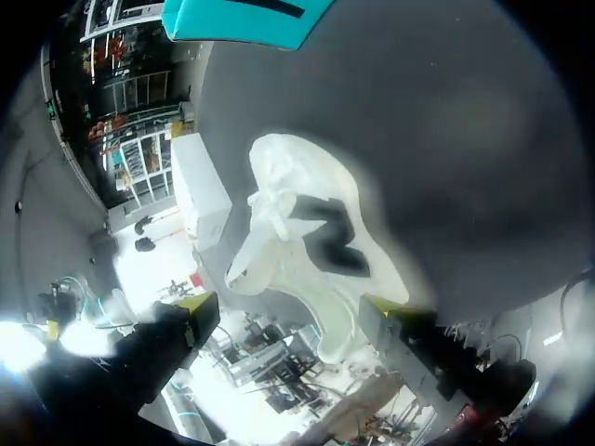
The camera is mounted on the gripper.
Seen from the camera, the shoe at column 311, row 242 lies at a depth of 18 centimeters.
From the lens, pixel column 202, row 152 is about 52 centimeters away.
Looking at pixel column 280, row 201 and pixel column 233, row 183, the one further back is pixel column 233, row 183.
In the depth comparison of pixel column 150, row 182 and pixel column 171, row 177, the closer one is pixel column 150, row 182.
